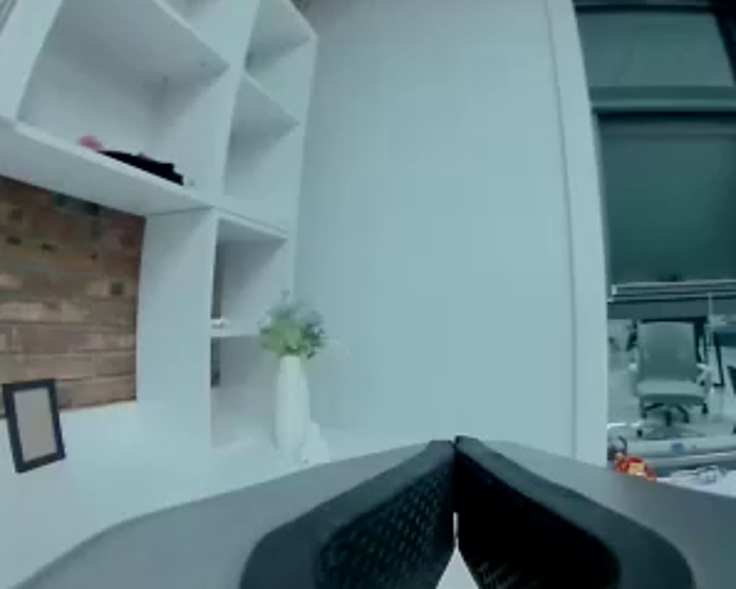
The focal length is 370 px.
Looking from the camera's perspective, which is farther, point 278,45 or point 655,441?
point 655,441

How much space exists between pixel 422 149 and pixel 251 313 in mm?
752

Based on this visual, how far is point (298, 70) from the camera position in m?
1.019

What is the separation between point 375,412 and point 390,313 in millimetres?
330

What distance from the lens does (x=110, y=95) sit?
702 millimetres

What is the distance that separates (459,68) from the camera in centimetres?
115.5

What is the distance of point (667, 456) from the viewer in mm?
1132

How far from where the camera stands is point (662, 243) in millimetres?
1248

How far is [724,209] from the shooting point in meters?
1.129

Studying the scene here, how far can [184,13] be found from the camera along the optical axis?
81.5 cm

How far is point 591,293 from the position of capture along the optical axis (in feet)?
3.155

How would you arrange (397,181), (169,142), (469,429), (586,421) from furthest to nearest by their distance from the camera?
(397,181)
(469,429)
(586,421)
(169,142)

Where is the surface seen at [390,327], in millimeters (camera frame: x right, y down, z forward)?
(70, 109, 1212)

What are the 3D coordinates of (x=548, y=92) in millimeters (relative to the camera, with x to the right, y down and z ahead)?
(582, -669, 1031)

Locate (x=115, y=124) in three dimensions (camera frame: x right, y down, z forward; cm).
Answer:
(-57.5, -35.7, 73.0)

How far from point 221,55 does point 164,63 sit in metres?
0.139

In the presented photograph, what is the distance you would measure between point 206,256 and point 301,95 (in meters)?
0.583

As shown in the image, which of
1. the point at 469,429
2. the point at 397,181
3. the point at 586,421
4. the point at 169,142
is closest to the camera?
the point at 169,142

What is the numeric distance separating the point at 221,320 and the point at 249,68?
2.619 feet

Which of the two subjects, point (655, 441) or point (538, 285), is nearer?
point (538, 285)

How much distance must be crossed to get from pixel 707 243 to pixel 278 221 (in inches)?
65.27

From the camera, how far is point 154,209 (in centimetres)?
77.2

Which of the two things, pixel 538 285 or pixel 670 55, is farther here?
pixel 670 55
